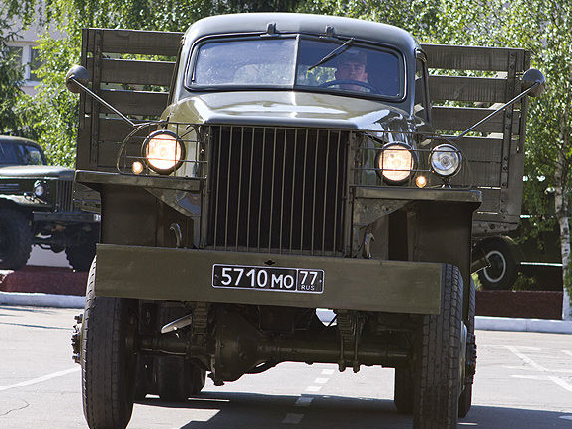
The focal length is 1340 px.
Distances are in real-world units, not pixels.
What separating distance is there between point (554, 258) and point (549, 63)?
17.0ft

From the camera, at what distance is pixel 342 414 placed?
1108cm

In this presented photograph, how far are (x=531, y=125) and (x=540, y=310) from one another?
433 centimetres

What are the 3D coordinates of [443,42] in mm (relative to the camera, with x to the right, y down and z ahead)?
(3600, -3953, 30786)

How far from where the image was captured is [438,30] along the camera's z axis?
104 feet

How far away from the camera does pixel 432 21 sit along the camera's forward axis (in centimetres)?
3376

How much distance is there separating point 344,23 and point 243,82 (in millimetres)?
1073

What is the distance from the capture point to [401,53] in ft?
34.2

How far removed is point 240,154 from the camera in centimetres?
841

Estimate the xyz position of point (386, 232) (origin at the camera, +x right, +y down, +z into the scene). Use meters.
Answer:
(0.65, 0.12, 8.74)

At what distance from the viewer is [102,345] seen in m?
8.42

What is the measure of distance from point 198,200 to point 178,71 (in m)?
2.26

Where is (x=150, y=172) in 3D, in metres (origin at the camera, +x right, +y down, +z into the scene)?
(-0.88, -0.27, 8.73)

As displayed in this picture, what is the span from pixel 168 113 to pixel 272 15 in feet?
4.28

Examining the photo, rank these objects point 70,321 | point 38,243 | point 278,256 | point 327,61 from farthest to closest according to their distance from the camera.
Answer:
point 38,243 → point 70,321 → point 327,61 → point 278,256

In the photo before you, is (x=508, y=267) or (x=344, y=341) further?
(x=508, y=267)

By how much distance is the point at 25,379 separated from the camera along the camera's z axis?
12433mm

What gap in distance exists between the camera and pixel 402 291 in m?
7.98

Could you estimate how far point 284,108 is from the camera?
885cm

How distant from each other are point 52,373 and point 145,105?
3366mm

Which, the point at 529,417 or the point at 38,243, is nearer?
the point at 529,417

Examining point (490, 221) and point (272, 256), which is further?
point (490, 221)

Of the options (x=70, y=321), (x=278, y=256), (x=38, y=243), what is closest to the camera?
(x=278, y=256)
